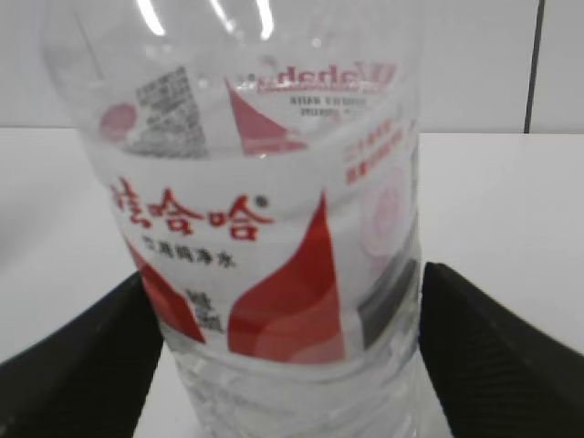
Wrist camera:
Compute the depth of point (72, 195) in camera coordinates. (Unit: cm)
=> 39.7
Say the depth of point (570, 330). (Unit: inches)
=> 7.9
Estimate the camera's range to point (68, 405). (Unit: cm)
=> 7.3
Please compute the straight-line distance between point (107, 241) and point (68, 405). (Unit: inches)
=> 10.8
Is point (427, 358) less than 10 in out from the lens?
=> Yes.
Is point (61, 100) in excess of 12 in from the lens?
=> Yes.
